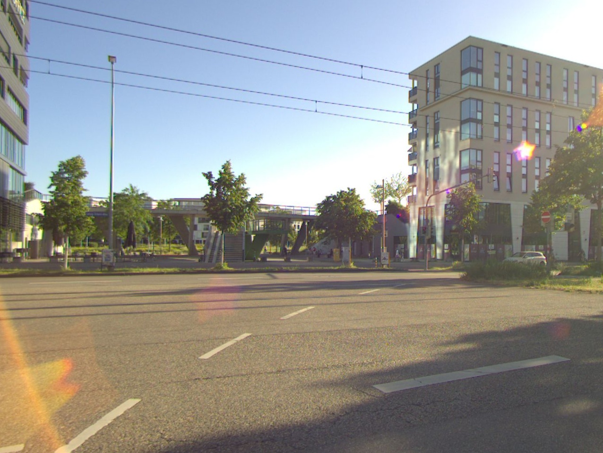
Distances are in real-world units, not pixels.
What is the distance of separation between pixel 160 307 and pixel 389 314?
14.8 feet

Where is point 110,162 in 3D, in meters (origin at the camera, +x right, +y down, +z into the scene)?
(-10.08, -3.24, 25.88)

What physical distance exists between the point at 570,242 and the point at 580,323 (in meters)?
59.0

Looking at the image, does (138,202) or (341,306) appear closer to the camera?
(341,306)

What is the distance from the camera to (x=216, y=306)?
31.4 ft

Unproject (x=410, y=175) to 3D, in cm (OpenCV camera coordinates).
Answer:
(1512, -672, 6341)

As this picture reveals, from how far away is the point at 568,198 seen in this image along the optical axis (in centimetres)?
3978

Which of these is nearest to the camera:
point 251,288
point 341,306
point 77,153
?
point 341,306

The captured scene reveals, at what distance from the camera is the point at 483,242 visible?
53383 millimetres

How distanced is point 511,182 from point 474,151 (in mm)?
6434

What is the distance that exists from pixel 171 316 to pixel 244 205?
21164mm

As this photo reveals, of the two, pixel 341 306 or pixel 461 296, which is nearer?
pixel 341 306

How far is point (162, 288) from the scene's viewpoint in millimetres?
13464

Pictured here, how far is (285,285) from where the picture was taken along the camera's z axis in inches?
552

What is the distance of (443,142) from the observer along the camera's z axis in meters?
56.9

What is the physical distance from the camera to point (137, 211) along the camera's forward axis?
5913 cm

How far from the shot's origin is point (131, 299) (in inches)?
429

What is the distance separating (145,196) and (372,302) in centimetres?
5832

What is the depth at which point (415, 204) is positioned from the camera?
62.5 meters

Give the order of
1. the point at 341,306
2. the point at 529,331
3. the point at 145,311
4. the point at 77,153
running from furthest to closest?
the point at 77,153 → the point at 341,306 → the point at 145,311 → the point at 529,331

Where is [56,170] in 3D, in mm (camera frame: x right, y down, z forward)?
(-13135, -2901, 26611)

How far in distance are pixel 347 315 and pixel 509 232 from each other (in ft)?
171

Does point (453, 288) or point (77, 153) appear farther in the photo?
point (77, 153)
